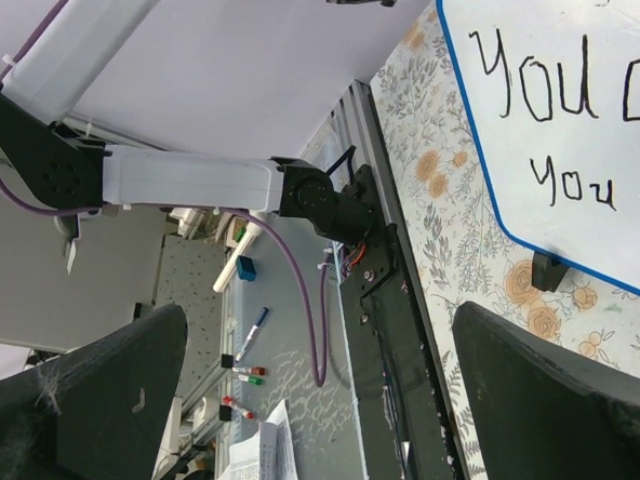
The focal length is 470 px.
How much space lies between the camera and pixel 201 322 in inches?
98.37

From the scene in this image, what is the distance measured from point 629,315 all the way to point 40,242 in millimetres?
2565

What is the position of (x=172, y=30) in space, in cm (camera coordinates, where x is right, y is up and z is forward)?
(-22.9, 32.4, 73.0)

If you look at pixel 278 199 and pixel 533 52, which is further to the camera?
pixel 278 199

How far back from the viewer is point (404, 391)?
0.49 metres

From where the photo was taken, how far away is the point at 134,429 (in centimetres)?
10.7

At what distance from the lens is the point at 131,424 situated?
105 mm

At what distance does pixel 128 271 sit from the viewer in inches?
97.08

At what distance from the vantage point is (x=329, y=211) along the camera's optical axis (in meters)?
0.58

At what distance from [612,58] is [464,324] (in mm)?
177

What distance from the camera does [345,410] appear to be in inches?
22.35

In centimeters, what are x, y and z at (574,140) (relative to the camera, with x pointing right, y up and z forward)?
(15.1, 5.9, 27.7)

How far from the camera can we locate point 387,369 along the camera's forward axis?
1.717ft

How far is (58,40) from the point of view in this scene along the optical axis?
0.43m

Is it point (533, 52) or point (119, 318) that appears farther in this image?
point (119, 318)

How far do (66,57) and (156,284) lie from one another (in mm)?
2211

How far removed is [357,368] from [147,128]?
0.59m

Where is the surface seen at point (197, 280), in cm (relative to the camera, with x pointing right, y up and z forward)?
(-68.9, -22.9, 262.8)

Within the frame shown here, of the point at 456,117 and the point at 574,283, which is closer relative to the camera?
the point at 574,283

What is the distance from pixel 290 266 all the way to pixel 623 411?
2.535 feet

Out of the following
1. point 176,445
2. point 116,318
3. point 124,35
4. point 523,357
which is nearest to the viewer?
point 523,357

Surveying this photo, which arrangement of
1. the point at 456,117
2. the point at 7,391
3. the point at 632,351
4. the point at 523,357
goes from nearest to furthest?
the point at 7,391, the point at 523,357, the point at 632,351, the point at 456,117

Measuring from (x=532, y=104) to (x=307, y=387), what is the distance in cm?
49.6
